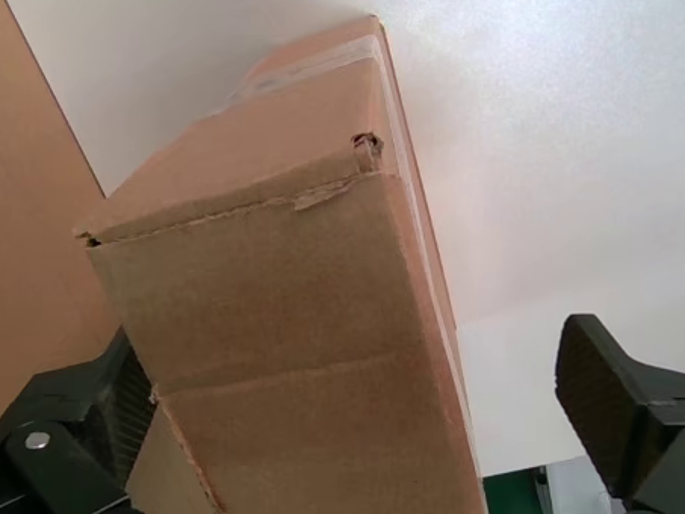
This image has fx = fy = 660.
true distance the spot at pixel column 407, row 21 to the spot at pixel column 646, row 384: 22.8 cm
the spot at pixel column 646, row 384 distance to camera: 12.8 cm
measured depth of the spot at pixel column 407, row 21: 31.1 cm
depth to the spot at pixel column 167, row 124: 33.9 cm
sensor-to-spot at pixel column 682, row 309 distance: 37.8 cm
nearer of the spot at pixel column 552, row 254 and the spot at pixel column 120, row 437: the spot at pixel column 120, row 437
